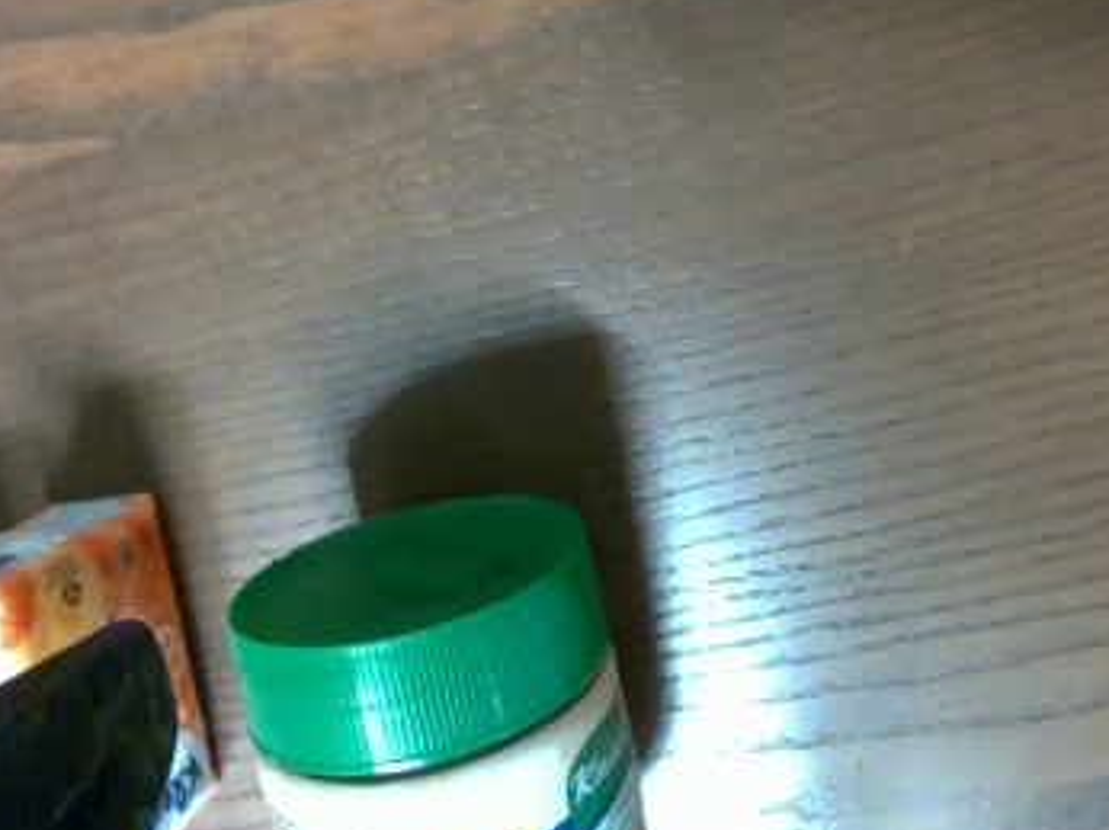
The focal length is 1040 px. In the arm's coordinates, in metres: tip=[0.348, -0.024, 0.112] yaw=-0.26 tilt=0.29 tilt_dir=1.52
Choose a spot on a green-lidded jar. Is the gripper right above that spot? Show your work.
Green-lidded jar: pixel (427, 664)
Where the gripper would land: (713, 408)
Gap right in the picture ≈ -0.042 m
Gap up in the picture ≈ -0.028 m
Picture right, in the arm's axes = (cos(yaw), sin(yaw)) = (cos(-0.26), sin(-0.26)) = (0.966, -0.257)
Picture up, in the arm's axes = (-sin(yaw), cos(yaw)) = (0.257, 0.966)
Move = gap right · picture right + gap up · picture up = -0.042 · (0.966, -0.257) + (-0.028) · (0.257, 0.966) = (-0.048, -0.016) m
Target = tip + move = (0.348, -0.024) + (-0.048, -0.016) = (0.300, -0.040) m
Distance to move = √((-0.048)² + (-0.016)²) = 0.051 m
Lined up (within 0.02 m)? 0.051 ≥ 0.02, so no
